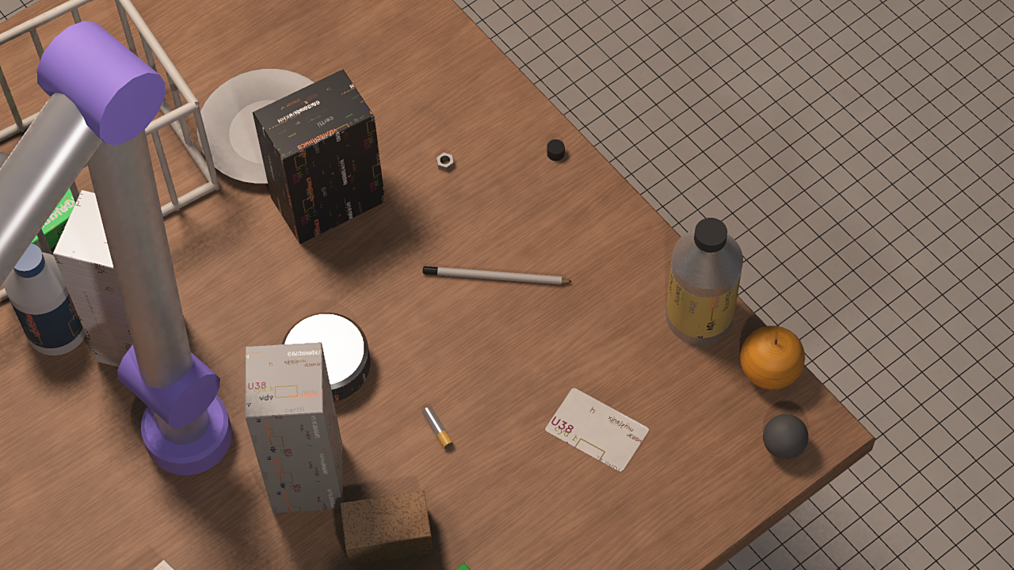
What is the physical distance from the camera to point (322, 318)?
2003 mm

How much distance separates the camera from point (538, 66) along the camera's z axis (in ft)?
9.916

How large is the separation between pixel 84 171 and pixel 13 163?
0.650 metres

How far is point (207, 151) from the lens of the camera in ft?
6.745

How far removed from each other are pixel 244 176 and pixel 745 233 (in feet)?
3.205

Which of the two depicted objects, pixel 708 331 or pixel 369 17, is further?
pixel 369 17

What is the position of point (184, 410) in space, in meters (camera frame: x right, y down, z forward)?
(-0.290, 0.113, 1.857)

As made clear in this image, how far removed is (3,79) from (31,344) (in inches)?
10.73

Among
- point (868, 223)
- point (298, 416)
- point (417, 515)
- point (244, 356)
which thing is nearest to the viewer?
point (298, 416)

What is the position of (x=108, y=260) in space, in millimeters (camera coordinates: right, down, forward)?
(-355, -21, 1834)

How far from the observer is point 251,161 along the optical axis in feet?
6.989

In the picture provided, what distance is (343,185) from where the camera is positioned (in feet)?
6.694

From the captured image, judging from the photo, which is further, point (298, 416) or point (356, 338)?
point (356, 338)

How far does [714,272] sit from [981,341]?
98.4 centimetres

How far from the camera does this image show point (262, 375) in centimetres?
178.0

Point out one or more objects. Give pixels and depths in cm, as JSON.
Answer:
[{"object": "nut", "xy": [444, 166], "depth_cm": 211.8}, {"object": "cap", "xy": [555, 150], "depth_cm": 212.1}]

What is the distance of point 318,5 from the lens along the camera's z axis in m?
2.233

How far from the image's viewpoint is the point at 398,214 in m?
2.101
